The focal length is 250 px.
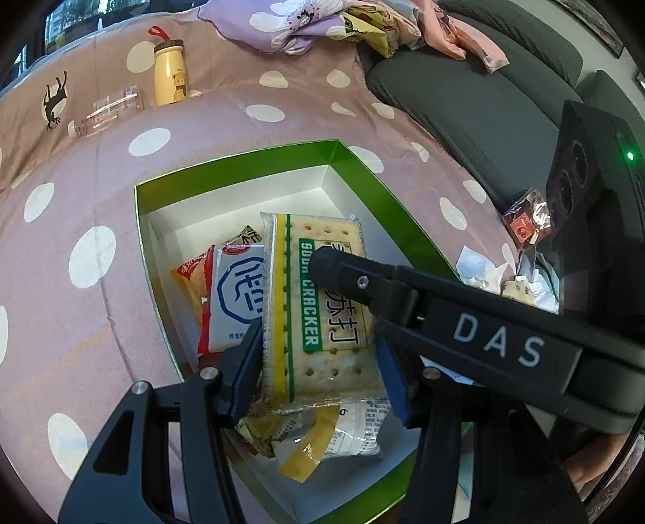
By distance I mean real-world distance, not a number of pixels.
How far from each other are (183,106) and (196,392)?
45.8 cm

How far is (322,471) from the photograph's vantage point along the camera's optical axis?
138 millimetres

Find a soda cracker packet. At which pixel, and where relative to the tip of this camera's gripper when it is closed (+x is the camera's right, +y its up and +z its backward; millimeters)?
(322, 306), offset (0, 15, 17)

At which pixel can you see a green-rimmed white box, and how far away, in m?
(226, 173), 0.193 m

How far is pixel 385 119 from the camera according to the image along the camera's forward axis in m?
0.518

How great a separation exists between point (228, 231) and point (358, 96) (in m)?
0.537

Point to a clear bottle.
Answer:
(108,113)

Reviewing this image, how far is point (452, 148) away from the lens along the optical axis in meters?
0.510

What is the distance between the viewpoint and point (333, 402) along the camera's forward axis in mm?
99

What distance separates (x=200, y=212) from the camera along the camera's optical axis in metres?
0.210

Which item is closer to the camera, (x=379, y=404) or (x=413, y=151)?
(x=379, y=404)

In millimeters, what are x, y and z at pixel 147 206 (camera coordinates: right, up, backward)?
(-146, 47, -164)

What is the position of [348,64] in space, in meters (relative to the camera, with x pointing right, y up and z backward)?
(0.072, 0.551, -0.522)

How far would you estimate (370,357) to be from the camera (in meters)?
0.106

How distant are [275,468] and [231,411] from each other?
0.417 feet

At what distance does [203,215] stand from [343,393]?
20.1 centimetres

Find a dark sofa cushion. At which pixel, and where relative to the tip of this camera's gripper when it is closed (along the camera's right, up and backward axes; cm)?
[463, 105], offset (36.0, 43.9, -33.1)

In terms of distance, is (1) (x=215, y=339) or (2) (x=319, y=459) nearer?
(2) (x=319, y=459)

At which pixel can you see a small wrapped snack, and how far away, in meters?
(528,217), 0.394 meters

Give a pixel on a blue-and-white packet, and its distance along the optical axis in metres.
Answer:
(238, 298), 0.141 metres

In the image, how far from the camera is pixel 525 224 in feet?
1.319

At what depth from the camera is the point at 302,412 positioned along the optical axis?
0.108m
